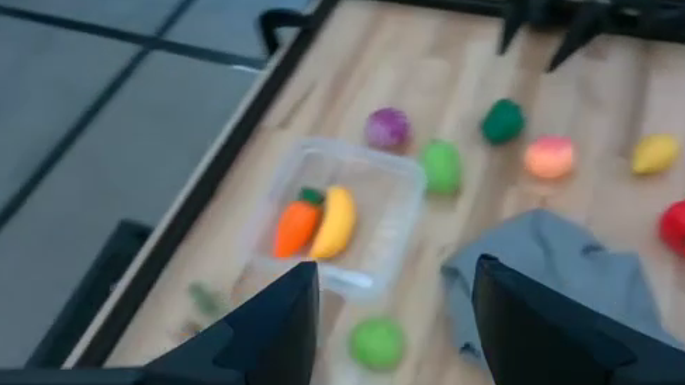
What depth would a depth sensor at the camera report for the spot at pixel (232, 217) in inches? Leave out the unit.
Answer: 23.0
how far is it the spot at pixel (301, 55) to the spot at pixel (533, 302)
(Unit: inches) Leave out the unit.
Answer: 27.4
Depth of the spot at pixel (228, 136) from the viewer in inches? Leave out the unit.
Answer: 25.0
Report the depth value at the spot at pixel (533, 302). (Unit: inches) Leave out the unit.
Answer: 3.1
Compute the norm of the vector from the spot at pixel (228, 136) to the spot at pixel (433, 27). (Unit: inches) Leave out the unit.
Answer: 14.2
